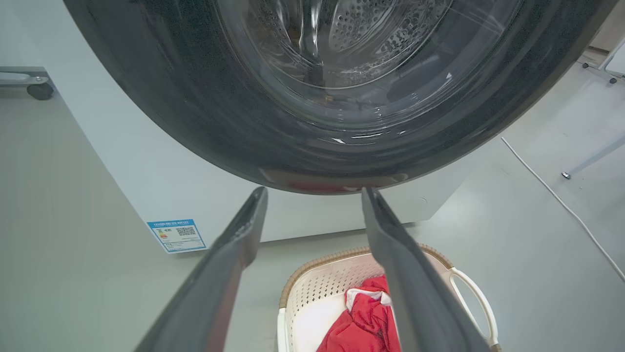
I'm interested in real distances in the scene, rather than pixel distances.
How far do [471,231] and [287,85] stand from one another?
2.347 feet

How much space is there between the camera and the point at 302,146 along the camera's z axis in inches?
12.46

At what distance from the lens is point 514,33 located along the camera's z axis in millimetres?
256

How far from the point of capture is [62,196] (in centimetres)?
49.5

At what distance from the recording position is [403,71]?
1.032 ft

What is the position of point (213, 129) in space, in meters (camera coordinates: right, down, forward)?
(-0.114, -0.065, 0.271)

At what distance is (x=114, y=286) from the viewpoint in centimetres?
41.8

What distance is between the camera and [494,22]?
25.5cm

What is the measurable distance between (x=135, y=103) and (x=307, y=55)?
0.19 m

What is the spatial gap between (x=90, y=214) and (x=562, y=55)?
2.720 ft

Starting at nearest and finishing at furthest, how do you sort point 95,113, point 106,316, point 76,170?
point 95,113 < point 106,316 < point 76,170

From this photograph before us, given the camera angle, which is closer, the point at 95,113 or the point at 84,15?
the point at 84,15

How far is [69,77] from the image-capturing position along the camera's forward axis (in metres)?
0.21

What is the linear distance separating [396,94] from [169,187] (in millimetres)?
356

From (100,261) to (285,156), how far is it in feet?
1.41

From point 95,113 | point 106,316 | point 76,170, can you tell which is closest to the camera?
point 95,113

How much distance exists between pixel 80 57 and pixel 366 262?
44.0 cm

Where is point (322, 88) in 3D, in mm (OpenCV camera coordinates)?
(13, -127, 305)

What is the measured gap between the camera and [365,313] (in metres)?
0.37

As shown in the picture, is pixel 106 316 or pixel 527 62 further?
pixel 106 316

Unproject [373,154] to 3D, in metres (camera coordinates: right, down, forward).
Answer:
(0.086, -0.046, 0.342)

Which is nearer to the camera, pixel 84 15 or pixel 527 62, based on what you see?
pixel 84 15

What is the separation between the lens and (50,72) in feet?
0.67
